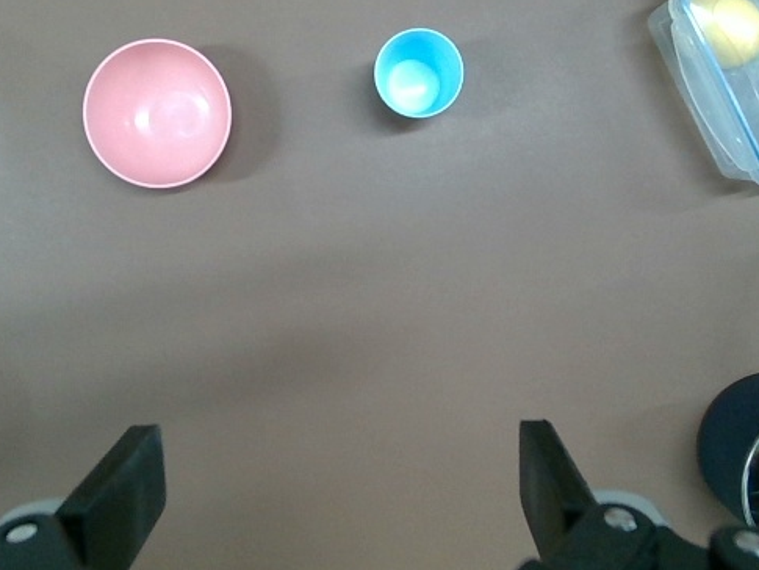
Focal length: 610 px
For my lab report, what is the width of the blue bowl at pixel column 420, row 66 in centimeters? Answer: 8.1 centimeters
